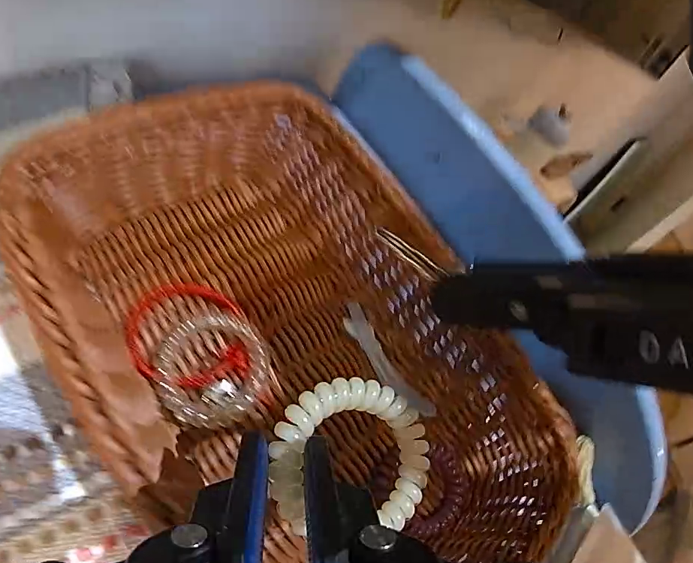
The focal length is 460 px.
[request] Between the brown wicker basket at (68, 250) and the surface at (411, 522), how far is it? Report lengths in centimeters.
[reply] approximately 21.9cm
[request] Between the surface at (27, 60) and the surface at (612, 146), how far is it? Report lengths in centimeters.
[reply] approximately 168.2cm
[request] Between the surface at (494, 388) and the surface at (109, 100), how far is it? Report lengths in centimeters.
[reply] approximately 28.1cm
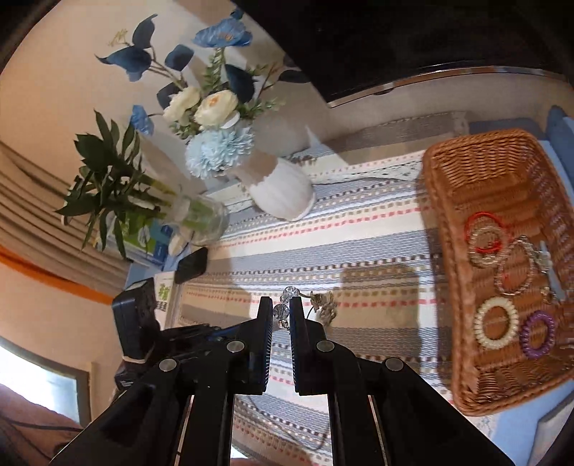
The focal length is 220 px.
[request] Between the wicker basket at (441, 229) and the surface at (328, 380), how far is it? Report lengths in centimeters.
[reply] approximately 18.8cm
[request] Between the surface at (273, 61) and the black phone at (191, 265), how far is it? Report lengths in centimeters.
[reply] approximately 53.7cm
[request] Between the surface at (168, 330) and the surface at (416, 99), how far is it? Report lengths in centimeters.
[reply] approximately 49.3cm
